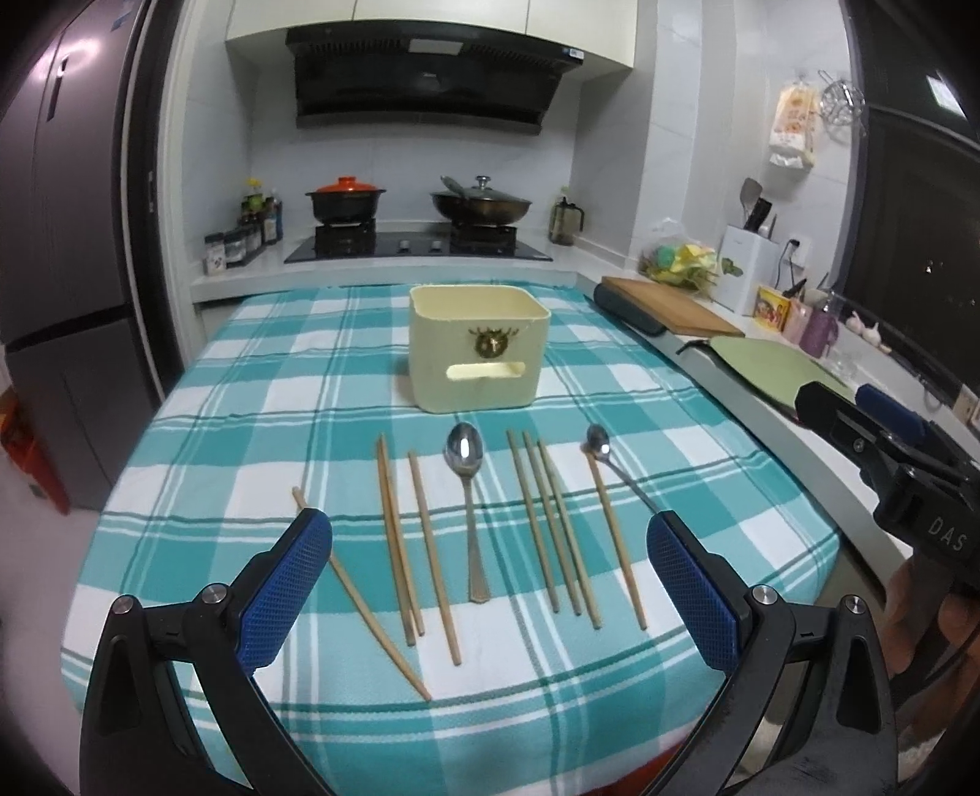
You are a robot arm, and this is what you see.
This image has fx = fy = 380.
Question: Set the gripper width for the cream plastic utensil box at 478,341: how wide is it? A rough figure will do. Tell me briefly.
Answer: Close to 0.16 m.

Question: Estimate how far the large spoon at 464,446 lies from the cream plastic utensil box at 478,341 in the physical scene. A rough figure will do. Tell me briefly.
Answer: 0.12 m or so.

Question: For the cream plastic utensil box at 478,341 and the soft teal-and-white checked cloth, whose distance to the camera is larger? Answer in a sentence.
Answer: It's the cream plastic utensil box.

